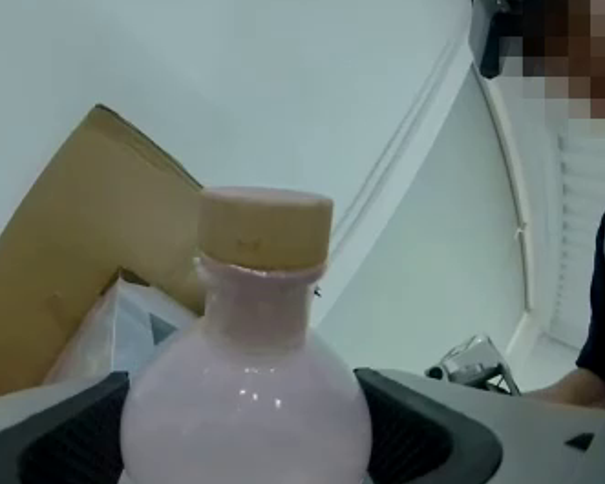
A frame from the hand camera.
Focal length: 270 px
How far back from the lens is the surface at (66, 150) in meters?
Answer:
Seen from the camera, the surface at (66, 150) lies at a depth of 0.330 metres.
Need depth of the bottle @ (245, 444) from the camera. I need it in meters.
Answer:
From the lens, the bottle @ (245, 444) is about 0.059 metres away.
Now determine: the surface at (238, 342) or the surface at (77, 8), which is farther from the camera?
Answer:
Between the surface at (238, 342) and the surface at (77, 8), the object deeper in the scene is the surface at (77, 8).
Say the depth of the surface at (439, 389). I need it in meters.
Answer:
From the lens, the surface at (439, 389) is about 0.079 metres away.
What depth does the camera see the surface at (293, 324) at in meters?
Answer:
The camera depth at the surface at (293, 324) is 0.074 metres.
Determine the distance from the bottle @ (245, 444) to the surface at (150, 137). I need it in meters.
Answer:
The 3D distance between the bottle @ (245, 444) and the surface at (150, 137) comes to 0.497 metres.
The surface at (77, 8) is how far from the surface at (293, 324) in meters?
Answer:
Between the surface at (293, 324) and the surface at (77, 8), the distance is 0.615 metres.
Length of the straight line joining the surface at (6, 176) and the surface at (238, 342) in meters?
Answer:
In the real scene, the surface at (6, 176) and the surface at (238, 342) are separated by 0.525 metres, point to point.
